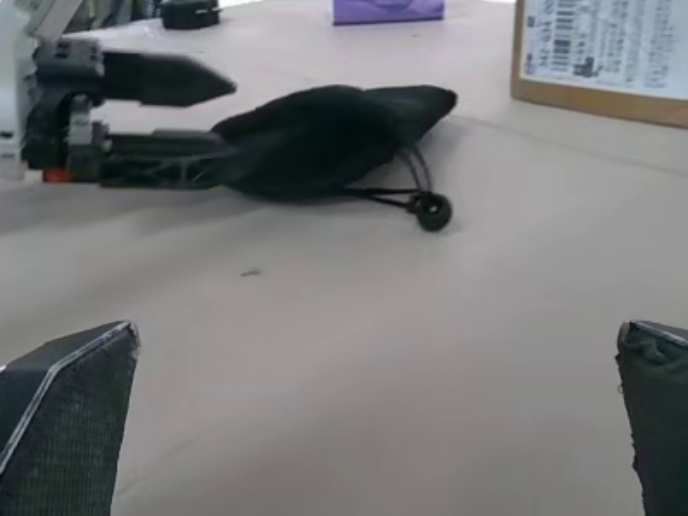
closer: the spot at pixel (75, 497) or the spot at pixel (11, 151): The spot at pixel (75, 497)
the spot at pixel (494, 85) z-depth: 18.3 inches
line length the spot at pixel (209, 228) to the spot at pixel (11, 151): 3.4 inches
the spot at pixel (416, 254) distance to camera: 10.3 inches
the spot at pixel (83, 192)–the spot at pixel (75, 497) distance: 10.7 inches
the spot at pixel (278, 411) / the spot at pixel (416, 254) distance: 3.9 inches
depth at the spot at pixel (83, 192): 12.6 inches
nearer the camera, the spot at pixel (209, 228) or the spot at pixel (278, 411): The spot at pixel (278, 411)
